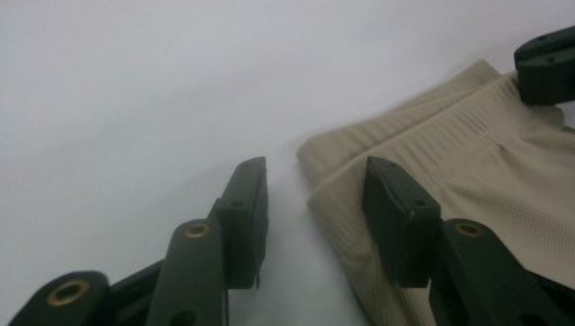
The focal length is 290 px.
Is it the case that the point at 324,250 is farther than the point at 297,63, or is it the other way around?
the point at 297,63

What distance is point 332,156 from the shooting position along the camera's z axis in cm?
10.7

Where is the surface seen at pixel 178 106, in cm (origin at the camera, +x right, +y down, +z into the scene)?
(-4.8, -2.5, 13.0)

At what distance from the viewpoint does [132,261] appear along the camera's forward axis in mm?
95

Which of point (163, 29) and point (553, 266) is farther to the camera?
point (163, 29)

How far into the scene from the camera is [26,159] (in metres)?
0.11

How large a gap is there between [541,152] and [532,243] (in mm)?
52

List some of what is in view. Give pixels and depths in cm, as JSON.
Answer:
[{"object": "beige fabric", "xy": [476, 155], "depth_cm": 12.4}]

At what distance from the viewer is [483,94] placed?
14.1 centimetres

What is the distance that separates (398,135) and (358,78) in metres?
0.05

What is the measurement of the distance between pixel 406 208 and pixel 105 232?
9.6cm

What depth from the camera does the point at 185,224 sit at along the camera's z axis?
69mm

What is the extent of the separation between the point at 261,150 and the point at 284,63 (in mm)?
54

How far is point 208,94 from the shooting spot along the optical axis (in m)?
0.14

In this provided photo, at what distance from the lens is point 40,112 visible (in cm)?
12.1

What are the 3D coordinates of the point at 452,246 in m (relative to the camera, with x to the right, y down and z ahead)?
(0.035, 0.018, 0.062)

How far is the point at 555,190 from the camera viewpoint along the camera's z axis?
11.9cm
